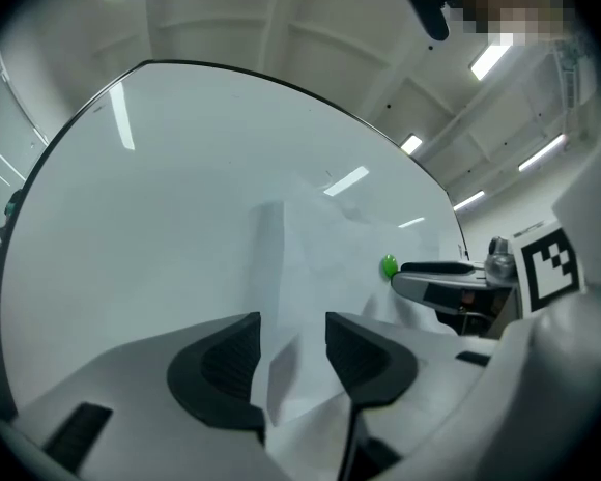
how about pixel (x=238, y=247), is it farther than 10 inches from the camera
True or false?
False

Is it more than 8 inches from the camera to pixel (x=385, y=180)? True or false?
True

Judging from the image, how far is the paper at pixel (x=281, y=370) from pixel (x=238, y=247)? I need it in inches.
4.3

